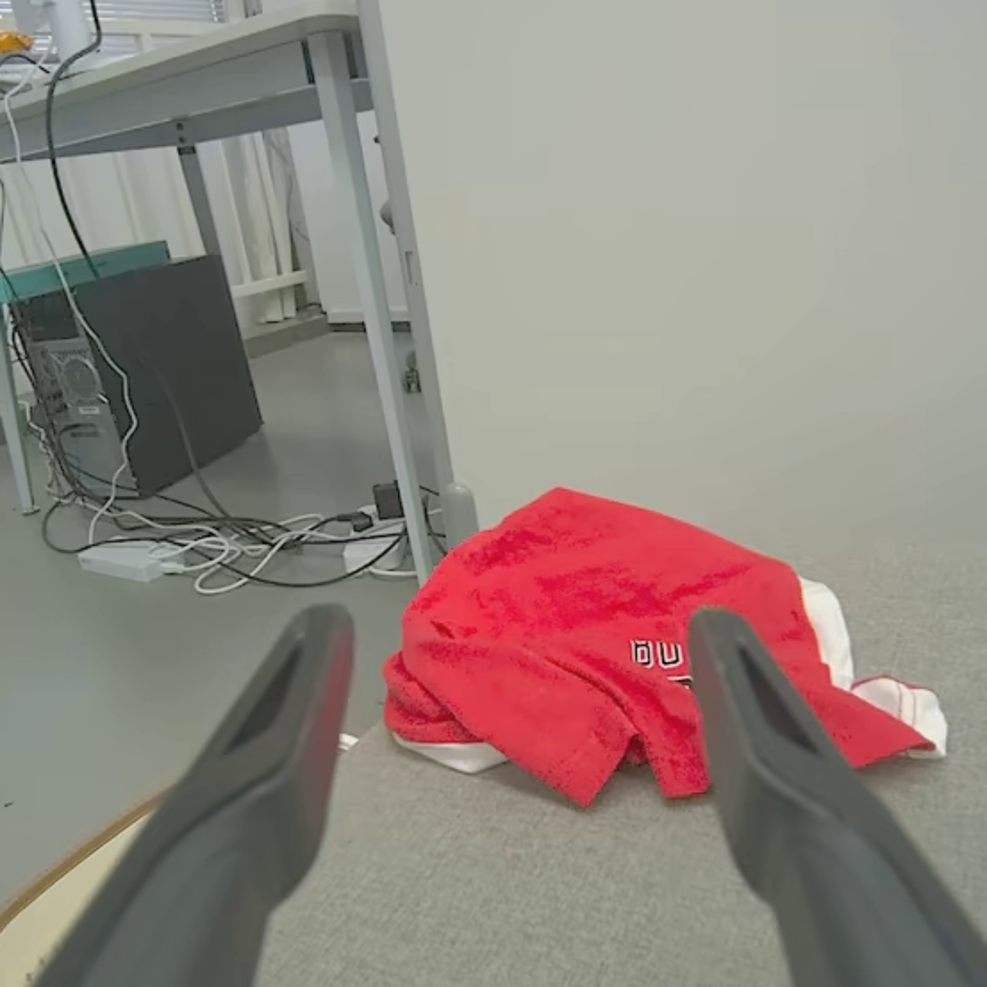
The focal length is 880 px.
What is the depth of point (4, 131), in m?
1.338
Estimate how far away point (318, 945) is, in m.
0.285
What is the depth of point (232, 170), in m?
2.985
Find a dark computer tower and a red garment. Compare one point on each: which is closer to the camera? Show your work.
Dark computer tower: at (156, 309), depth ≈ 179.8 cm
Red garment: at (536, 666), depth ≈ 35.1 cm
Compare the depths: 35.1 < 179.8
Closer: red garment
